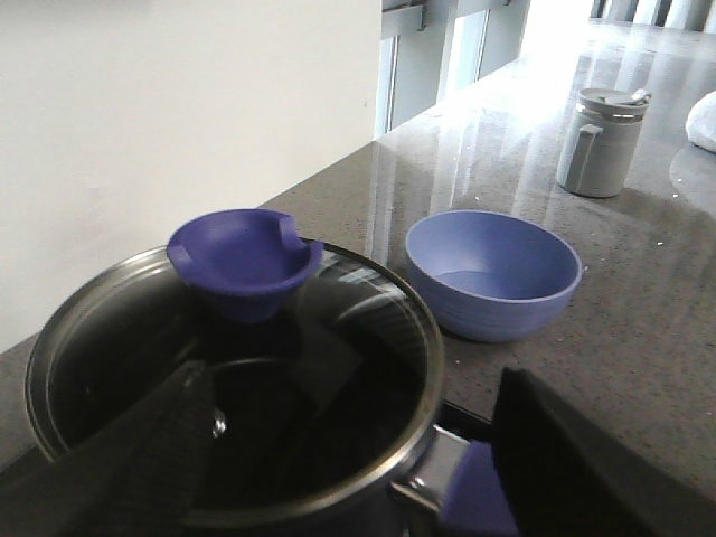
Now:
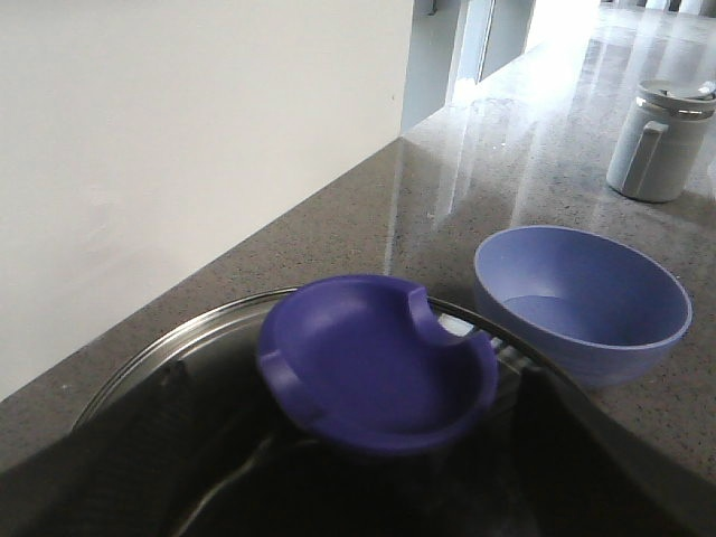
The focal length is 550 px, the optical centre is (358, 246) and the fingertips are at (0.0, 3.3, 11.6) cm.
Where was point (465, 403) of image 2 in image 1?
[295, 273]
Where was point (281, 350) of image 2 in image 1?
[183, 246]
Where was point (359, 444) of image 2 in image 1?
[216, 284]
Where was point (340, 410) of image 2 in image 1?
[213, 273]
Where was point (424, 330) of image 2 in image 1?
[287, 241]
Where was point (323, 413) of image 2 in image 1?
[201, 273]
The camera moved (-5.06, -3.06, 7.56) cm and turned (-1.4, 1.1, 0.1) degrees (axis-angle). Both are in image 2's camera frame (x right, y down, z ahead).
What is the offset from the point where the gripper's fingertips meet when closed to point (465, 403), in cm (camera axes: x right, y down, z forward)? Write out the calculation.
Same point in image 1: (295, 273)
Lens distortion: small
Corrected for the turn = (295, 273) rotated by (1.4, -1.1, -0.1) degrees = (284, 260)
Parallax in x = 284 − 465 = -181 px
Pixels from centre = 284 − 358 = -74 px
Depth = (focal length × move right − pixels from centre × move ahead) ÷ parallax = (550 × (-5.06) − (-74) × 7.56) ÷ (-181) = (-2783 − (-559.44)) ÷ (-181) = -2223.56 ÷ (-181) = 12.3 cm
Right of the camera = (x − centre x) × depth ÷ focal length = (465 − 358) × 12.3 ÷ 550 = 2.4 cm
Down from the camera = (y − centre y) × depth ÷ focal length = (403 − 246) × 12.3 ÷ 550 = 3.5 cm
From the fingertips = (right, down, depth) − fingertips = (2.4, 3.5, 12.3) − (0.0, 3.3, 11.6) = (2.4, 0.2, 0.7) cm
Between the fingers? maybe
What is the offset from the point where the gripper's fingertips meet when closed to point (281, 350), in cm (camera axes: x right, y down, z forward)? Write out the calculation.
Same point in image 1: (183, 246)
Lens distortion: small
Corrected for the turn = (183, 246) rotated by (1.4, -1.1, -0.1) degrees = (171, 233)
Parallax in y = 233 − 350 = -117 px
Pixels from centre = 233 − 246 = -13 px
Depth = (focal length × move down − pixels from centre × move ahead) ÷ parallax = (550 × (-3.06) − (-13) × 7.56) ÷ (-117) = (-1683 − (-98.28)) ÷ (-117) = -1584.72 ÷ (-117) = 13.5 cm
Right of the camera = (x − centre x) × depth ÷ focal length = (281 − 358) × 13.5 ÷ 550 = -1.9 cm
Down from the camera = (y − centre y) × depth ÷ focal length = (350 − 246) × 13.5 ÷ 550 = 2.6 cm
From the fingertips = (right, down, depth) − fingertips = (-1.9, 2.6, 13.5) − (0.0, 3.3, 11.6) = (-1.9, -0.7, 1.9) cm
Between the fingers? no
